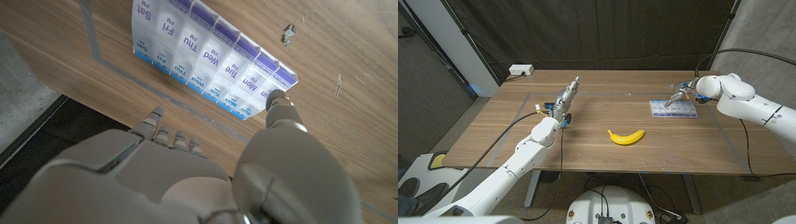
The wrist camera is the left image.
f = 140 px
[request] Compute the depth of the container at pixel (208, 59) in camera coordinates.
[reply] It's roughly 18.5 centimeters from the lens.
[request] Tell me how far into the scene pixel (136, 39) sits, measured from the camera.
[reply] It's roughly 19.3 centimeters from the lens.
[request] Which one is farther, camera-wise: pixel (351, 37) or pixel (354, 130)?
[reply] Pixel (354, 130) is farther.
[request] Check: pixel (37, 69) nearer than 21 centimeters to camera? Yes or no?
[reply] No
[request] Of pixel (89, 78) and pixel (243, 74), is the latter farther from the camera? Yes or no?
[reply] No
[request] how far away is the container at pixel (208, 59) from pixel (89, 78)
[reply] Around 31.9 centimeters, point to point.
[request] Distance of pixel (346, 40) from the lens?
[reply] I'd estimate 14.8 centimeters.
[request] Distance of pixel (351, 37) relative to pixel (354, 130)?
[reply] Straight line: 16.4 centimeters.
